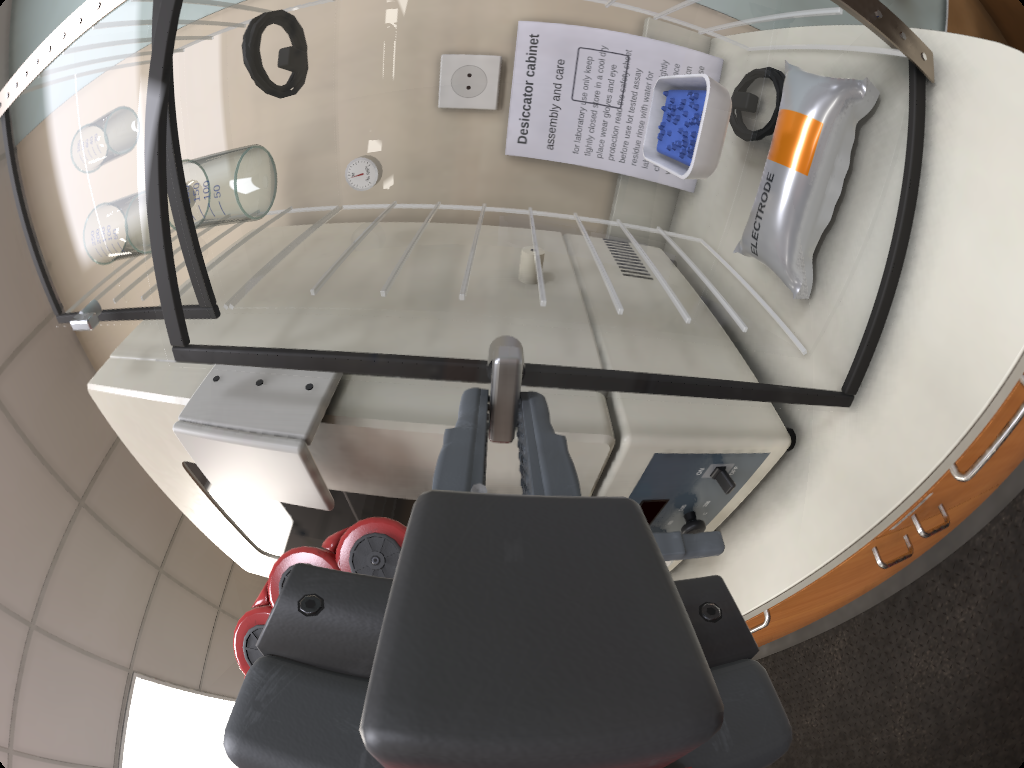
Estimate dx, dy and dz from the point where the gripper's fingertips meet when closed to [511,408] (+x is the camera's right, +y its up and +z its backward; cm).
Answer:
(0.4, 0.0, 1.3)

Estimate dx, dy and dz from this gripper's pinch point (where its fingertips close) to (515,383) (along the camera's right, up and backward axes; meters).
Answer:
(0.005, 0.010, 0.019)

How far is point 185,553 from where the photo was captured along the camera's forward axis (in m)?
1.214

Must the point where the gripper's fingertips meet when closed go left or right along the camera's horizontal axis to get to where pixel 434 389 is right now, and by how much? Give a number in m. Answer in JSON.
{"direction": "left", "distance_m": 0.049}

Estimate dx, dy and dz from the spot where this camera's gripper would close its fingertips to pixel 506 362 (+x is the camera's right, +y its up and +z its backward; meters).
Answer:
(0.002, 0.018, 0.023)

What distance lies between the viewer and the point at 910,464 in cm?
14.8

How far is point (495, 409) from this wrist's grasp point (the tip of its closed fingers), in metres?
0.013

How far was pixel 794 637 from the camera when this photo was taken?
3.489ft

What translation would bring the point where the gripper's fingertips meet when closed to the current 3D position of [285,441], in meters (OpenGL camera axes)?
(-0.129, -0.024, -0.028)

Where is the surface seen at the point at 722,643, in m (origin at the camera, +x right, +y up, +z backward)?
(0.034, -0.043, -0.046)

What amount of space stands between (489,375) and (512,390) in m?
0.015

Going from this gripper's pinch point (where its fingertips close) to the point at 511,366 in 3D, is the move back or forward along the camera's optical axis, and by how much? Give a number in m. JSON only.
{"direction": "back", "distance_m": 0.023}

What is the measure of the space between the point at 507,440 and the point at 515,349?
0.040 meters

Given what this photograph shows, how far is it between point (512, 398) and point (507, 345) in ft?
0.082

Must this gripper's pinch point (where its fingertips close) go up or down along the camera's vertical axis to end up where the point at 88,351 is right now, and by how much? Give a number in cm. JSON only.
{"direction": "up", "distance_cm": 11.8}

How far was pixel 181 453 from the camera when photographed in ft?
0.886

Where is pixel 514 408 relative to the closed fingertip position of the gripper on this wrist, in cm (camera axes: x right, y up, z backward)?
(0.5, 0.0, 1.3)

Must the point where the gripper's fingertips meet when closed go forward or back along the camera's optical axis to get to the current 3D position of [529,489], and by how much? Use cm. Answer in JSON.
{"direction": "back", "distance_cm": 6.1}

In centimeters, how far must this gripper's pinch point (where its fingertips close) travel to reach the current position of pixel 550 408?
9.4

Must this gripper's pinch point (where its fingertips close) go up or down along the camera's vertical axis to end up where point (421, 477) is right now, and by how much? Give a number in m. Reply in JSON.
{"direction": "down", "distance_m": 0.058}
